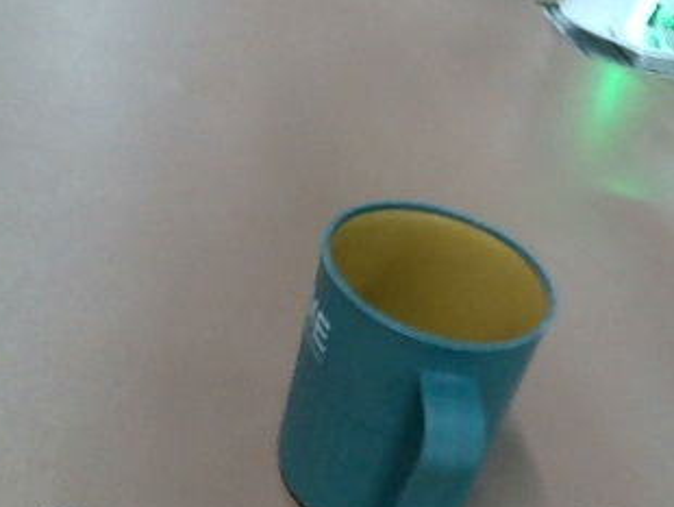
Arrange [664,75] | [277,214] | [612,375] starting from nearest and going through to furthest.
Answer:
[612,375], [277,214], [664,75]

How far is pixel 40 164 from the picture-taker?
1.515ft

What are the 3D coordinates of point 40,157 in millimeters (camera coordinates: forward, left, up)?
(468, 162, 53)

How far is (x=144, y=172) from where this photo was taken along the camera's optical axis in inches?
18.87

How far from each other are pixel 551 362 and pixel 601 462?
64 millimetres

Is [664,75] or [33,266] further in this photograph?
[664,75]

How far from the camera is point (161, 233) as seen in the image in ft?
1.425

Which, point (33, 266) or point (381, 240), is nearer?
point (381, 240)

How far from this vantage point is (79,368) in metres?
0.344

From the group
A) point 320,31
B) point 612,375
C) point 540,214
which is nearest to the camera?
point 612,375

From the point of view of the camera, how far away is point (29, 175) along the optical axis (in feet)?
1.481

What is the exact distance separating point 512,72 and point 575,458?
486 mm

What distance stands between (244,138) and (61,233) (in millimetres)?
158

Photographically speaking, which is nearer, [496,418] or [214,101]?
[496,418]

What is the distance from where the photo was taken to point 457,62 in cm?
76.4

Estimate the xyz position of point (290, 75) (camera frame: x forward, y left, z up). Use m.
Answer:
(0.643, 0.035, 0.137)

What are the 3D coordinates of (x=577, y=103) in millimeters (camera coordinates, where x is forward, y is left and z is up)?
(742, -216, 135)

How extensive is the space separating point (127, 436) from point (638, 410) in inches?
9.22

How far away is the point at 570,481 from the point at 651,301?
17.4cm

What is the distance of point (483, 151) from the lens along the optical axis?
60.8 cm

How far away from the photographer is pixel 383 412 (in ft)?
0.888

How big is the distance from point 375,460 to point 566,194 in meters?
0.349

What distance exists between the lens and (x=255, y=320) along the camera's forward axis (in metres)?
0.392
